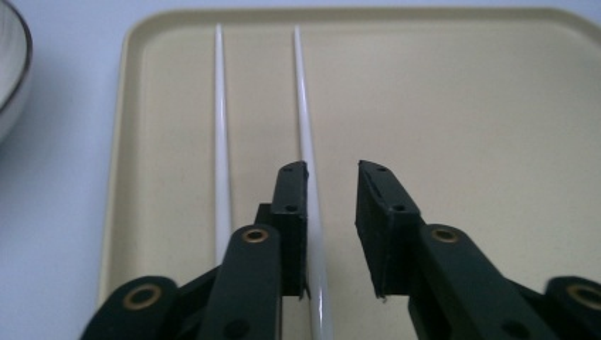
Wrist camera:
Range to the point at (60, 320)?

10.5 cm

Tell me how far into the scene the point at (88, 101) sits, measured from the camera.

16.3 cm

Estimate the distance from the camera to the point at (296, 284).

7.7 cm

